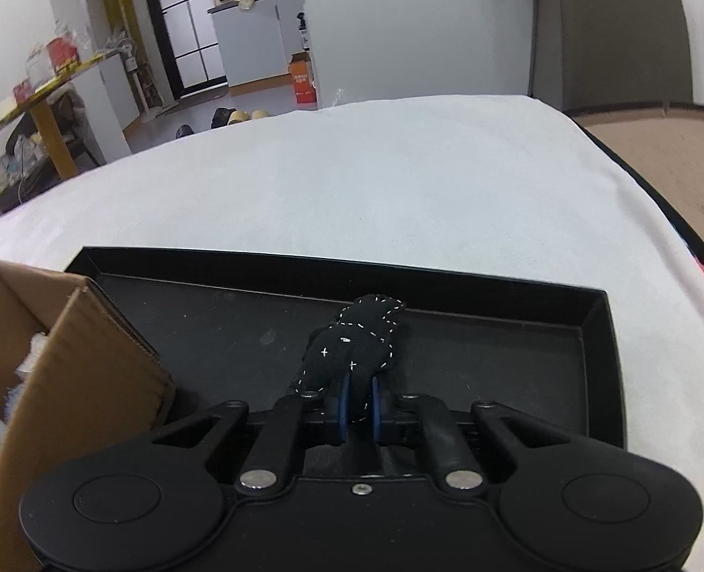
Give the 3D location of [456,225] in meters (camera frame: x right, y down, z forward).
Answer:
(0.082, -0.048, 0.264)

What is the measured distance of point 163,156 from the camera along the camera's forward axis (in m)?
0.478

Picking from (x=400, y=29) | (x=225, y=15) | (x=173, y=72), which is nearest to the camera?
(x=400, y=29)

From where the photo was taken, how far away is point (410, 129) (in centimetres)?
39.6

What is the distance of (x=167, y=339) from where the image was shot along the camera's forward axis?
21.8 cm

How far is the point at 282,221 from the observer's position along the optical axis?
30.0 cm

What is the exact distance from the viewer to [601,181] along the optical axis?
269 mm

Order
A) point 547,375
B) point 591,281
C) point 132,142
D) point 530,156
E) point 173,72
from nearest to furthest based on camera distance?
point 547,375, point 591,281, point 530,156, point 132,142, point 173,72

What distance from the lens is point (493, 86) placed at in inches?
48.22

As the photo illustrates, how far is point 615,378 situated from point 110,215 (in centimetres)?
53.3

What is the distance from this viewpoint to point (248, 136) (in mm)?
458

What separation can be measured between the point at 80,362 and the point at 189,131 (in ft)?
6.555

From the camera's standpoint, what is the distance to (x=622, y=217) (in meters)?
0.236

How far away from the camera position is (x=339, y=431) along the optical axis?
0.292 ft

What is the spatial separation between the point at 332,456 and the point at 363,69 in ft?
4.765

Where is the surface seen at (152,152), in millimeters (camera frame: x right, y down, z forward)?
(-350, -235, 507)

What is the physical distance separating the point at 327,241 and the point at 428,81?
51.38 inches

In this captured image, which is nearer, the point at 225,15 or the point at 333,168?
the point at 333,168

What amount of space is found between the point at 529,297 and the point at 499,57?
1436mm

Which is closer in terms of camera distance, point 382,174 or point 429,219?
point 429,219

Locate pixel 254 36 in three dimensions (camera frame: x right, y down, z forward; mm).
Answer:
(-697, -1752, 1925)

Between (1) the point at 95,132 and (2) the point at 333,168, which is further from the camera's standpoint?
(1) the point at 95,132

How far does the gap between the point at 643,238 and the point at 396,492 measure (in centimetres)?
29.7
